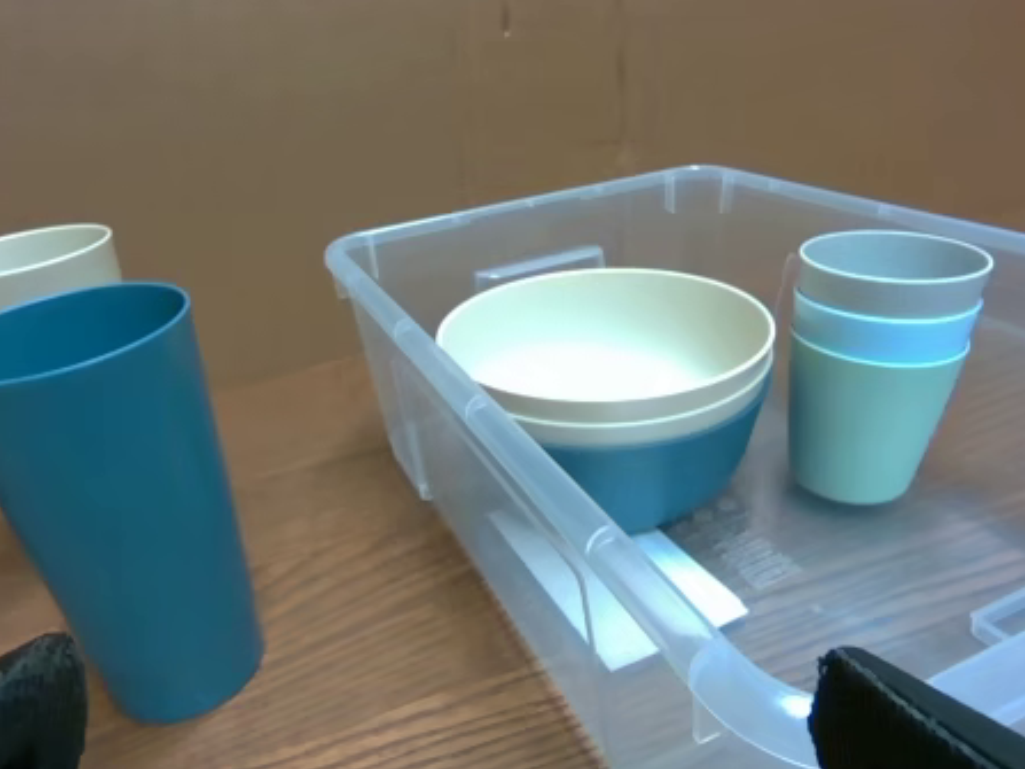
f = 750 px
### Left or right: which way does the blue bowl at (x=647, y=483) travel to reach the container at (x=1005, y=579) in this shot?
right

### If the dark blue tall cup at (x=67, y=384) marks the destination, how far should the container at (x=1005, y=579) travel left/right, up/down and forward/back as the camera sees it? Measure in mm. No need to be exact. Count left and down and forward as positive.
(+365, -83, -98)

### Is the dark blue tall cup too wide for the jaws at an opening of 100 mm?
No.

### With respect to the camera, is the dark blue tall cup moved farther or closer when it's brought to the blue bowl at (x=647, y=483)?
farther

